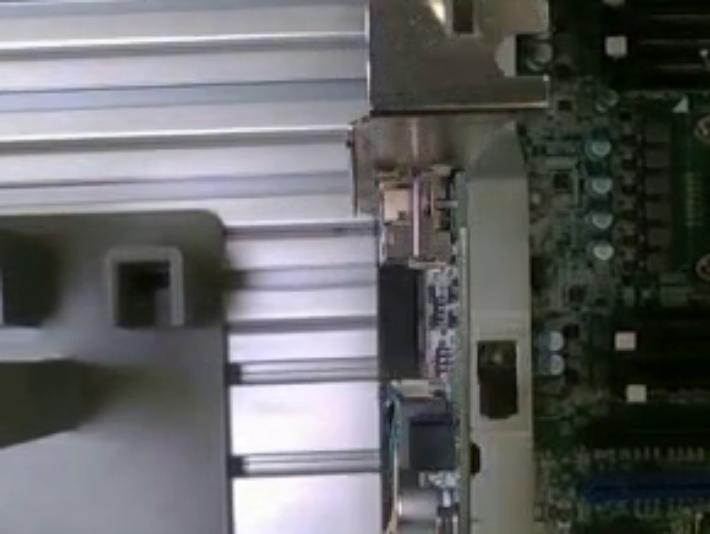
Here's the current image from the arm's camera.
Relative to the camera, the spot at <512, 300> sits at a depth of 24.2 centimeters.
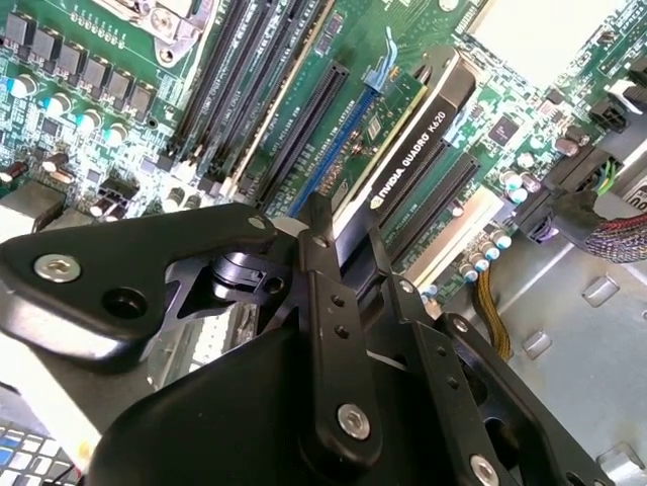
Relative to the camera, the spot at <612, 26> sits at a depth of 17.8 centimeters.
